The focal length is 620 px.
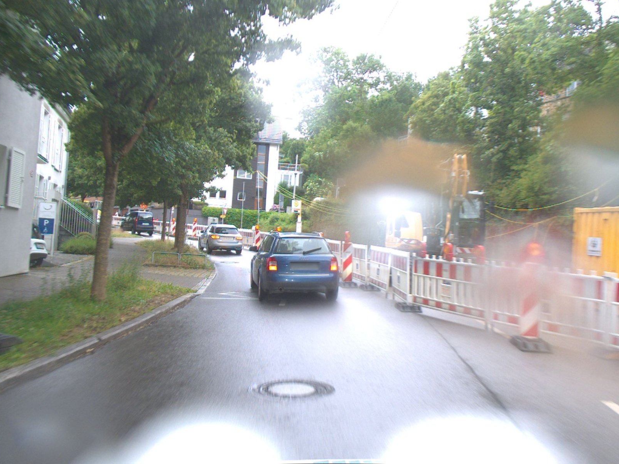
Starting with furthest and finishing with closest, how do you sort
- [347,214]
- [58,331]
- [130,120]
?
[347,214] → [130,120] → [58,331]

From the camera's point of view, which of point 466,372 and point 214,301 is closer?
point 466,372

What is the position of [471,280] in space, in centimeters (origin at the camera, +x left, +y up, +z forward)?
(-282, -80, 1079)

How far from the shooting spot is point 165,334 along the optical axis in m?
9.13

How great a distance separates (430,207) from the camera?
66.1 feet

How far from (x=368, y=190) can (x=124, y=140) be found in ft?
93.7

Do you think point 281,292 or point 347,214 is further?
point 347,214

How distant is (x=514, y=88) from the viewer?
88.1 feet

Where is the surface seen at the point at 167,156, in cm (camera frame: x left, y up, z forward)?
(280, 143, 1240)

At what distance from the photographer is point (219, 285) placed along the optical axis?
1677cm

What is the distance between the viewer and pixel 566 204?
2255cm

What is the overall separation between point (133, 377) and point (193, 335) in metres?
2.57

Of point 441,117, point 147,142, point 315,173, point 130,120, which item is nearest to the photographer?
point 130,120

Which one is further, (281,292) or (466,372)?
(281,292)

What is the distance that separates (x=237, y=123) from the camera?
77.6 ft

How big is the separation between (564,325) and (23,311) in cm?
786

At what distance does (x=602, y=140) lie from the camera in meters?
18.0

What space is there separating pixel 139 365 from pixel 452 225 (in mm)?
11753

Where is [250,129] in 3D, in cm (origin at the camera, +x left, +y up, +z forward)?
(220, 366, 2347)

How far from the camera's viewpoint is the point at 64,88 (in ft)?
27.5

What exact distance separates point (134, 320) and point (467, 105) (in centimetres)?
2144

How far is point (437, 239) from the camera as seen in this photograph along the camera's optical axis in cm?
1982

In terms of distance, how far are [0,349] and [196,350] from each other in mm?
2224
